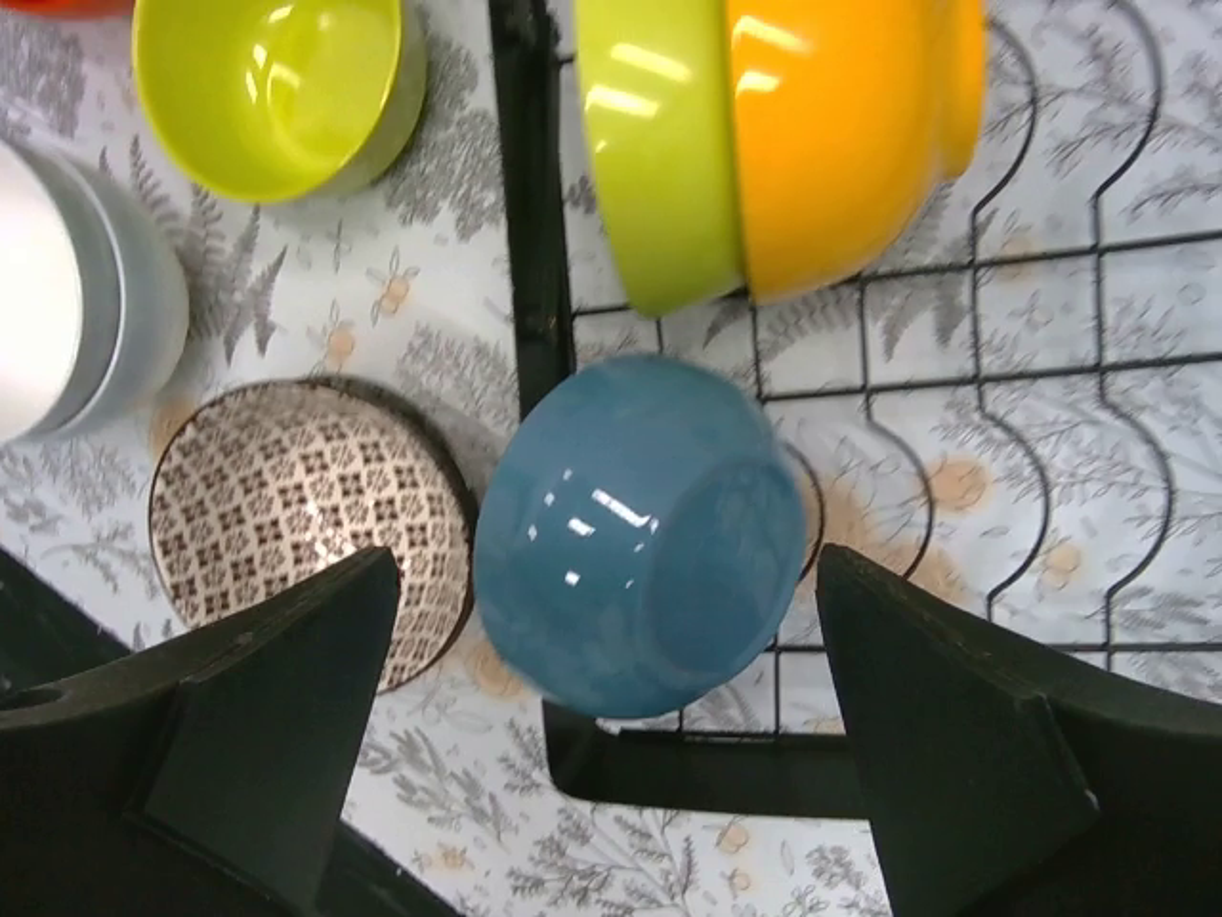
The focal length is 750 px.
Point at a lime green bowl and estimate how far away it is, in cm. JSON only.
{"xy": [277, 100], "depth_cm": 31.1}
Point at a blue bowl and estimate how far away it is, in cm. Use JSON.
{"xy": [642, 526], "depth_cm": 19.4}
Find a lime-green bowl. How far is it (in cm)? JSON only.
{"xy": [652, 58], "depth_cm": 17.0}
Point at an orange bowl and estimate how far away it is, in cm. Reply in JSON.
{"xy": [860, 96], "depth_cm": 16.3}
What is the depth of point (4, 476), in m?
0.385
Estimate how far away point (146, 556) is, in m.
0.367
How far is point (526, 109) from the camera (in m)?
0.243
